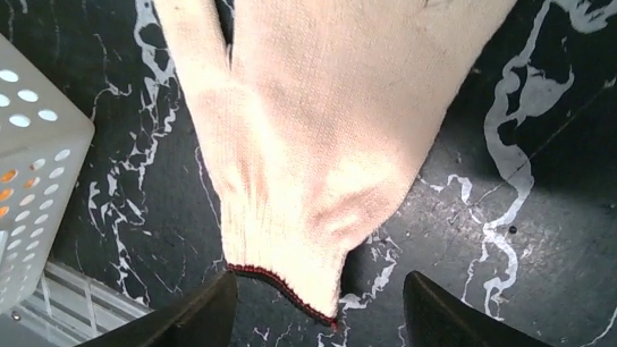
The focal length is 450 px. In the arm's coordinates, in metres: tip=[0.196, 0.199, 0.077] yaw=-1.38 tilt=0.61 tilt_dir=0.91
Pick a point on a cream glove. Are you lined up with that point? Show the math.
Cream glove: pixel (320, 116)
Spot straight below the gripper: (374, 221)
Gap right in the image ≈ -0.025 m
Gap up in the image ≈ 0.044 m
Image right, in the arm's axes = (cos(yaw), sin(yaw)) = (cos(-1.38), sin(-1.38)) = (0.190, -0.982)
Image up, in the arm's axes = (-sin(yaw), cos(yaw)) = (0.982, 0.190)
Move = gap right × image right + gap up × image up = -0.025 × (0.190, -0.982) + 0.044 × (0.982, 0.190) = (0.038, 0.033) m
New position = tip + move = (0.196, 0.199) + (0.038, 0.033) = (0.234, 0.232) m
Distance to move = √(0.038² + 0.033²) = 0.050 m
Lined up (within 0.02 m)? 0.050 ≥ 0.02, so no
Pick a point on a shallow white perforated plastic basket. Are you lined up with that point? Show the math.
Shallow white perforated plastic basket: pixel (27, 137)
Spot straight below the gripper: (374, 221)
Gap right in the image ≈ -0.168 m
Gap up in the image ≈ 0.028 m
Image right, in the arm's axes = (cos(yaw), sin(yaw)) = (cos(-1.38), sin(-1.38)) = (0.190, -0.982)
Image up, in the arm's axes = (-sin(yaw), cos(yaw)) = (0.982, 0.190)
Move = gap right × image right + gap up × image up = -0.168 × (0.190, -0.982) + 0.028 × (0.982, 0.190) = (-0.004, 0.170) m
New position = tip + move = (0.196, 0.199) + (-0.004, 0.170) = (0.192, 0.369) m
Distance to move = √((-0.004)² + 0.170²) = 0.170 m
Lined up (within 0.02 m)? 0.170 ≥ 0.02, so no
